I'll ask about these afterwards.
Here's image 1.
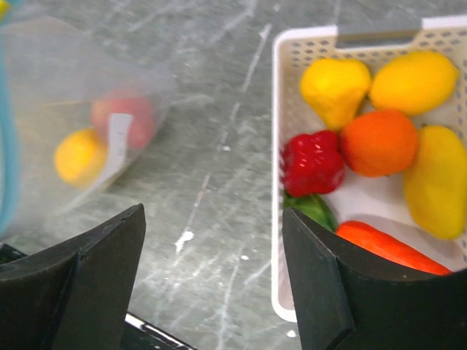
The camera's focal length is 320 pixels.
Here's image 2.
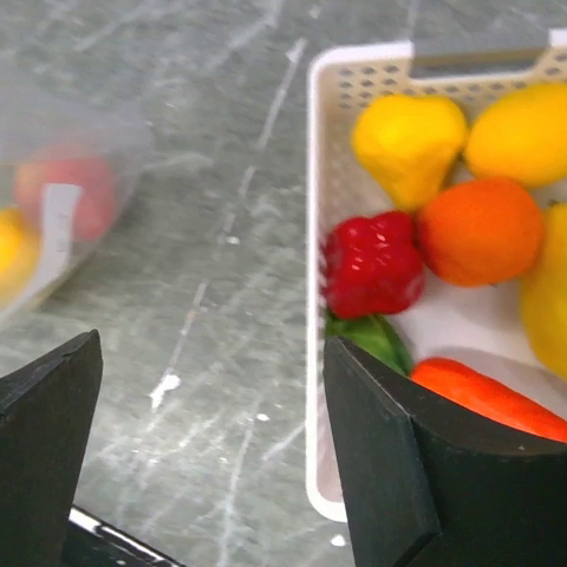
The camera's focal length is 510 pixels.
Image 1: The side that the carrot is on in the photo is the right.
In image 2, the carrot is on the right.
